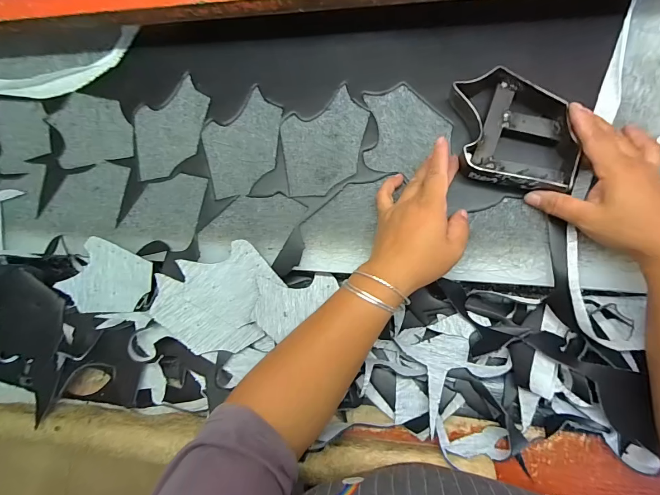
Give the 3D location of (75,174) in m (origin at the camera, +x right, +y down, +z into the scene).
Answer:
(-0.341, -0.098, 0.444)

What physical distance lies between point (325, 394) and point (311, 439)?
0.05 meters

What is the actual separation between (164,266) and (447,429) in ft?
1.24

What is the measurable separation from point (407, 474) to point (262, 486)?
0.11 m

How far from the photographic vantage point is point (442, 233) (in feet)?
1.01

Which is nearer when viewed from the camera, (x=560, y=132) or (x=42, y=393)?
(x=560, y=132)

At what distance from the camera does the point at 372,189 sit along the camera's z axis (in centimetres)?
38.4

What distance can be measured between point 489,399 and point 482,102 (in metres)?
0.32

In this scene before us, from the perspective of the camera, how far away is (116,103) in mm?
455

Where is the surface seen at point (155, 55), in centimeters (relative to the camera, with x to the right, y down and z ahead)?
(-23.1, -25.5, 44.0)

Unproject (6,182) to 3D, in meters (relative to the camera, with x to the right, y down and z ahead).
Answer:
(-0.444, -0.089, 0.456)

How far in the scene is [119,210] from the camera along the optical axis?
434 mm

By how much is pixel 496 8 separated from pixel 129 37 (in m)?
0.47

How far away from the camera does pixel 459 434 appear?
0.36m

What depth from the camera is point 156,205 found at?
16.90 inches

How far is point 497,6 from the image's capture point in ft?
1.24

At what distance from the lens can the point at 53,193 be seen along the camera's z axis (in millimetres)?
445

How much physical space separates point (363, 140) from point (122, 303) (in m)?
0.37

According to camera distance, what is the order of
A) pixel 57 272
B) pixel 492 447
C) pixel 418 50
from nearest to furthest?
pixel 492 447, pixel 418 50, pixel 57 272

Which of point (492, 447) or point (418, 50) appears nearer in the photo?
point (492, 447)

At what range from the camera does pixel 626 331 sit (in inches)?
13.60

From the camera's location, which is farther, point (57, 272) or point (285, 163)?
point (57, 272)

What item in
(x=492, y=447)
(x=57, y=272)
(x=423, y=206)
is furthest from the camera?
(x=57, y=272)
